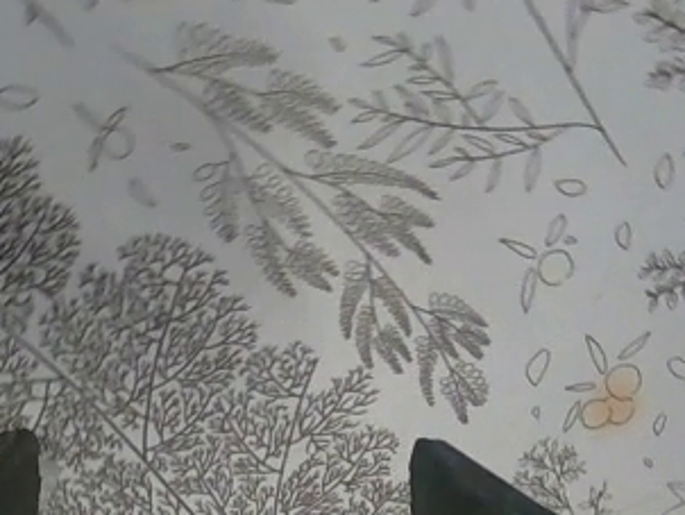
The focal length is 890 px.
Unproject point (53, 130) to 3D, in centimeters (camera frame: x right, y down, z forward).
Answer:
(-5.4, -2.4, 16.4)

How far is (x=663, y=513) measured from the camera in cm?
23.4

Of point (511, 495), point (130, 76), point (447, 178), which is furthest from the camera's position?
point (447, 178)

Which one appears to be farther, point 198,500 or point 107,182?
point 198,500

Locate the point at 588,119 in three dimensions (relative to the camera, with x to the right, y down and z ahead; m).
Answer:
(0.049, -0.027, 0.190)

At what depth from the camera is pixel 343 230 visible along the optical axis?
185 millimetres

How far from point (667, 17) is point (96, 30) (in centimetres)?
11.0

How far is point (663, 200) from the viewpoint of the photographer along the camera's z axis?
20.1 centimetres

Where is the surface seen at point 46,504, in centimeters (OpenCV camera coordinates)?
(-6.7, 5.6, 19.0)

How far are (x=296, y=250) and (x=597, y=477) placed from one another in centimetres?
10.0

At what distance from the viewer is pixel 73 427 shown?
0.185m

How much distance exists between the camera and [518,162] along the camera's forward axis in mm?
190

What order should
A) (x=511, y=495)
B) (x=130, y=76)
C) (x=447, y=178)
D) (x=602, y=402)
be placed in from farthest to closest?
(x=602, y=402), (x=447, y=178), (x=130, y=76), (x=511, y=495)

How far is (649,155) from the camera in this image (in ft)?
0.645

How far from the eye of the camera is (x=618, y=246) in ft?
0.664

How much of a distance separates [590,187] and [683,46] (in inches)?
1.25

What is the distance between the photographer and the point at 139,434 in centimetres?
19.0

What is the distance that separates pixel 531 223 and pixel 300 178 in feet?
0.168

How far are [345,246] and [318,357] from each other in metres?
0.026

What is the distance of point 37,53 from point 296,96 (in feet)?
0.159

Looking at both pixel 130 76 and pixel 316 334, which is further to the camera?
pixel 316 334

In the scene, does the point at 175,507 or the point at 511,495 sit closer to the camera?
the point at 511,495

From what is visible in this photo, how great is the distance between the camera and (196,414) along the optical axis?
0.191m
